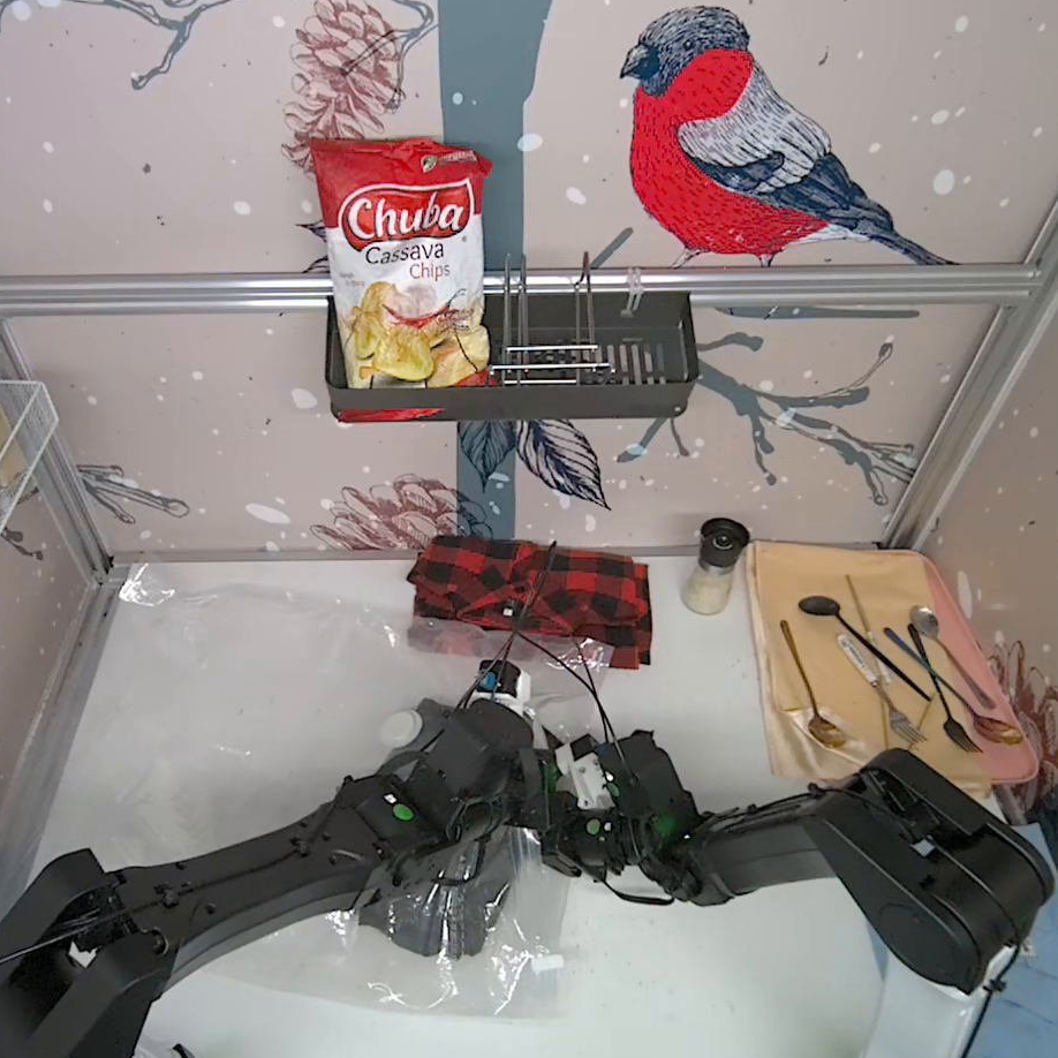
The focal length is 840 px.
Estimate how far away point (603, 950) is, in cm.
86.6
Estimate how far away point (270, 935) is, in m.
0.541
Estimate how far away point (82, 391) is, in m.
1.089
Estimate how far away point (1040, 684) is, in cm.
98.5
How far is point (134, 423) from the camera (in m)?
1.135
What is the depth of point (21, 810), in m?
1.036
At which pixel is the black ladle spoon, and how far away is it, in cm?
(818, 606), 116.0 cm
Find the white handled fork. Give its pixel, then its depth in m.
(858, 657), 1.094 m
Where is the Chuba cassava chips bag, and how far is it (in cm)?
(410, 259), 82.7 cm
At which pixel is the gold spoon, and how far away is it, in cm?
(824, 731), 101.8 cm
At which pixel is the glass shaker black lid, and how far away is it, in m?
(712, 583), 1.137 m
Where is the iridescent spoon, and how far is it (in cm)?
(990, 727), 101.9 cm
